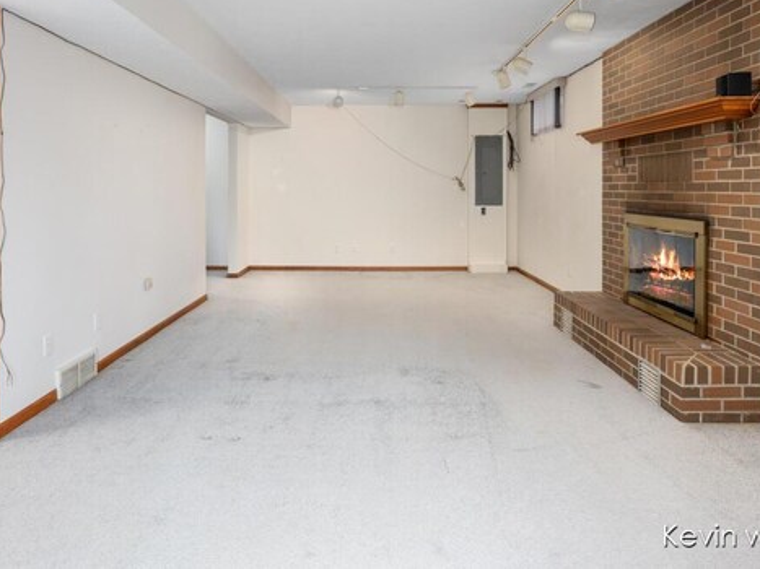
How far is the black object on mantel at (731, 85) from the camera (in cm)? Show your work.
Opposite edges: (714, 83), (752, 83)
Physical size ≈ 19.7 cm
Size in the image = 752 - 714 = 38 px
Focal length ≈ 550 px
Depth = focal length × physical size / size in the image = 550 × 19.7 / 38 = 285.1 cm
